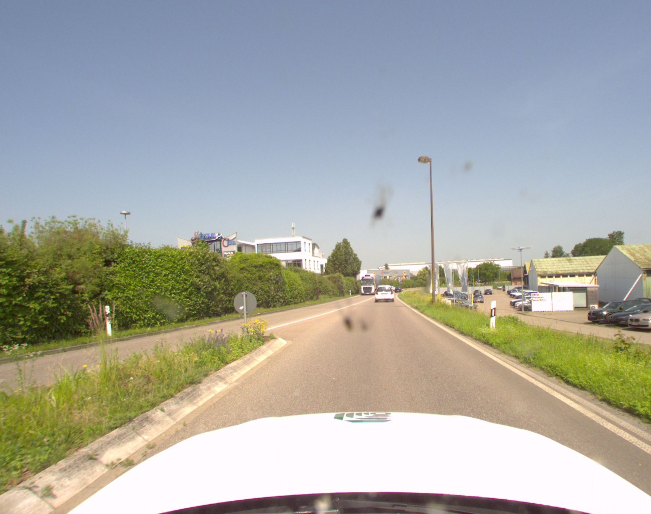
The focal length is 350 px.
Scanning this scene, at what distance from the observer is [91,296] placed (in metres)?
12.4

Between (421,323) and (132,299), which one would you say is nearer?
(421,323)

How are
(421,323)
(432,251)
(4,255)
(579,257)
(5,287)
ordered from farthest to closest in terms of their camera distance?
(579,257), (432,251), (421,323), (4,255), (5,287)

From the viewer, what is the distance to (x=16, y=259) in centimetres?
1025

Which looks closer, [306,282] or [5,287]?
[5,287]

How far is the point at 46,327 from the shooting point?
11180mm

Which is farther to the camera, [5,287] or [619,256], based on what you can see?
[619,256]

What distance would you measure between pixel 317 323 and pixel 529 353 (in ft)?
30.0

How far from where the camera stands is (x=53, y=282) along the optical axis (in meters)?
11.2

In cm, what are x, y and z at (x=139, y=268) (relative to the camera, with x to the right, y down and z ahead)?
(-737, 50, 1487)

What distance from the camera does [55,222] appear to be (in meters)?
14.1

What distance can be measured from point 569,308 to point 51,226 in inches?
1686

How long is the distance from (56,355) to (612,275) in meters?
56.9

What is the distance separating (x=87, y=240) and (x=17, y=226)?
8.18 ft

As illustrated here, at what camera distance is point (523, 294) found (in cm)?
3839

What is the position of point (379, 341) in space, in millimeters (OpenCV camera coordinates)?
(1449, 2189, 8956)

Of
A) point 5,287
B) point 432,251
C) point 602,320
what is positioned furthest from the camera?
point 602,320

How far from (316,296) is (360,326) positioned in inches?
960

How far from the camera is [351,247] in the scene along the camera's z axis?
69.2 metres

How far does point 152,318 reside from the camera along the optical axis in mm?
14819

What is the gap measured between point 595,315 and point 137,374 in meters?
29.8

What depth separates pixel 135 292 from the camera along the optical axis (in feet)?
46.9

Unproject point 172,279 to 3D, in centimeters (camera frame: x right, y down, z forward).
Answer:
(-665, 102, 1610)
